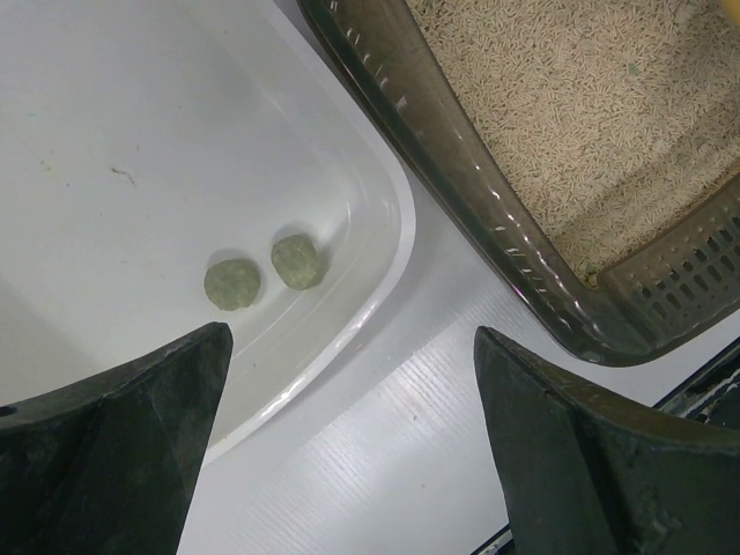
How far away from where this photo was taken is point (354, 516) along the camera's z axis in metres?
0.361

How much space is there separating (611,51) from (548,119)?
0.062 metres

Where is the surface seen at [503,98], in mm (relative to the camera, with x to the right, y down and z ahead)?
(91, -122, 303)

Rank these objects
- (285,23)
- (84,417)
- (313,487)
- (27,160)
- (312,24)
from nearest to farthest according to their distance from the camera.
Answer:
(84,417), (285,23), (312,24), (27,160), (313,487)

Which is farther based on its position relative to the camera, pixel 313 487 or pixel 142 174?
pixel 313 487

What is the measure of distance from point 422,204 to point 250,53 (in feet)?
0.502

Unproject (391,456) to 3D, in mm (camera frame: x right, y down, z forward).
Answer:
(18, 138, 356)

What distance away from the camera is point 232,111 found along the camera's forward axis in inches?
11.96

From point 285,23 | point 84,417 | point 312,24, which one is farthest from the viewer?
point 312,24

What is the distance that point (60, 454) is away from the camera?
7.2 cm

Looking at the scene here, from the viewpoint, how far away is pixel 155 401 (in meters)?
0.102

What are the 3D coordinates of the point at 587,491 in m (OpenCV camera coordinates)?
(0.037, 0.036, 0.076)

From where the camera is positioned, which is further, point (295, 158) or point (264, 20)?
point (295, 158)

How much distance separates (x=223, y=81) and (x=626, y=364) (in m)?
0.319

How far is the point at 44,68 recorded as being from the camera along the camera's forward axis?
0.290 m

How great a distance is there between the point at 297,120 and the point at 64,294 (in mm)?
203

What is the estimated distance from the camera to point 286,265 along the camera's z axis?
30.6 cm

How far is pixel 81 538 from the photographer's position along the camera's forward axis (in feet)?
0.255

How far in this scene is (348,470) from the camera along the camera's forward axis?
13.96 inches

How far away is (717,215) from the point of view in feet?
0.909

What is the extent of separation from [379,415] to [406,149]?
201mm

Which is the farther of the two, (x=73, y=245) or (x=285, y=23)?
(x=73, y=245)

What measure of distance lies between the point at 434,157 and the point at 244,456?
0.852 ft
